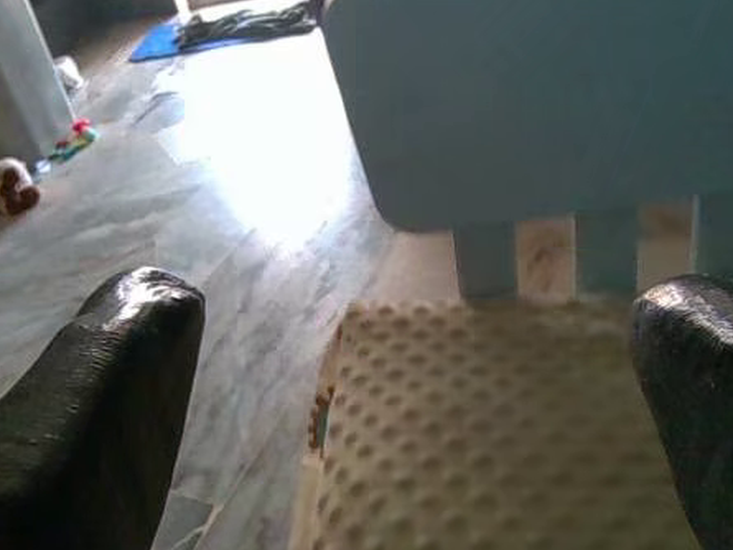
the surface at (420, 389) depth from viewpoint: 44 cm
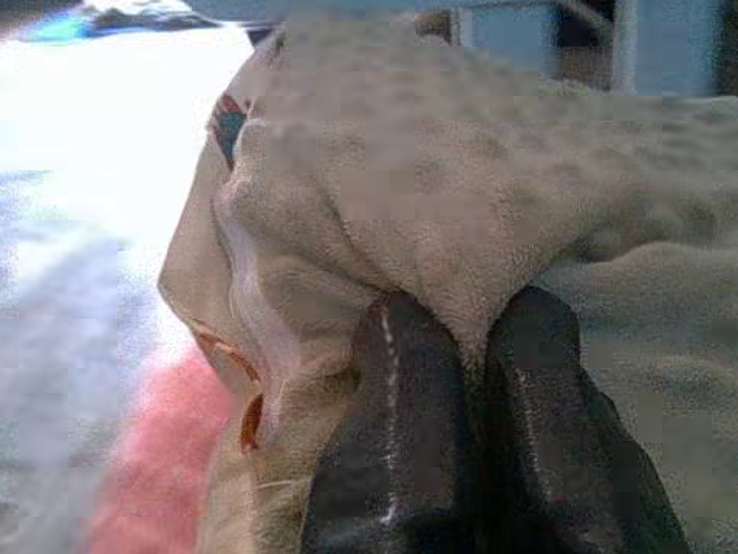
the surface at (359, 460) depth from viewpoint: 6 cm
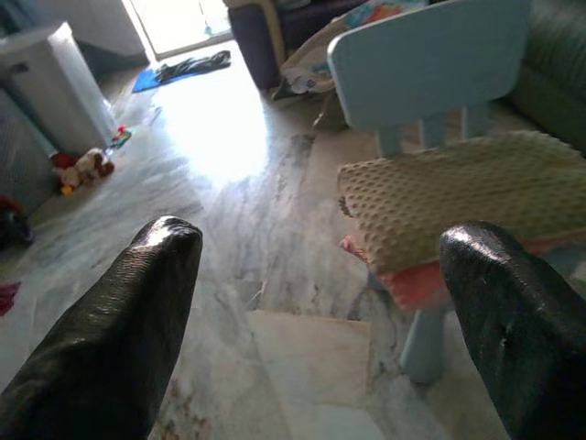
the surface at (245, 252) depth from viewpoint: 120 cm
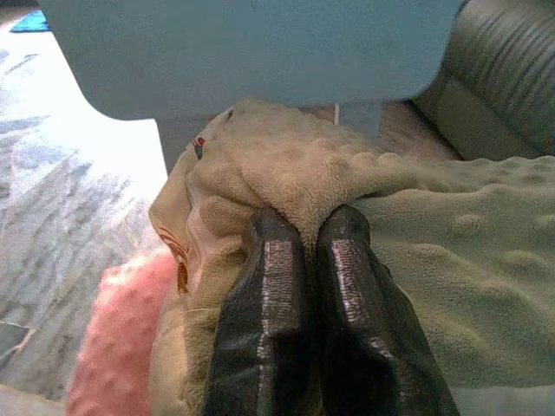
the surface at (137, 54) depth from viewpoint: 29 cm
